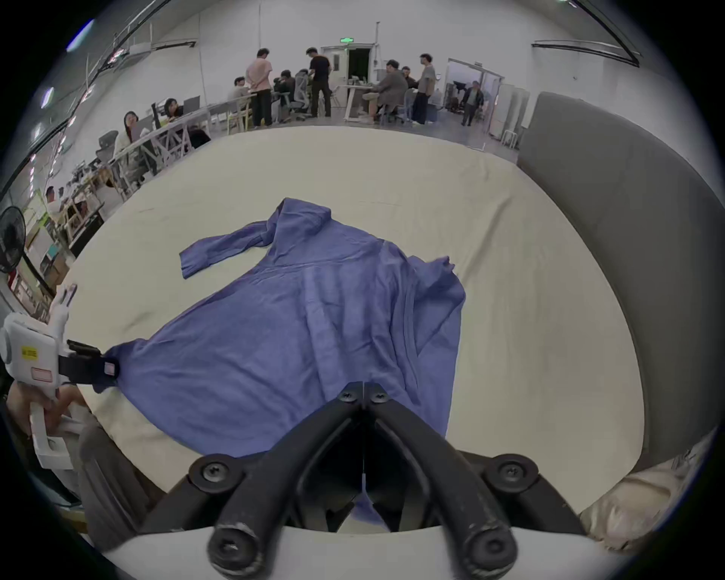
* **larger camera distance the surface at (281,367) or the surface at (491,133):** The surface at (491,133).
* **the surface at (331,307)–the surface at (381,355) distance:** 90 mm.
* **true distance the surface at (281,367) to the surface at (462,360):** 216 mm.
* **measured depth of the surface at (258,253):** 331 mm.
* **distance the surface at (491,133) to the surface at (258,253):** 7365 mm.
* **front-most of the surface at (471,169), the surface at (381,355):** The surface at (381,355).
* **distance camera to the surface at (331,307):** 270 mm.
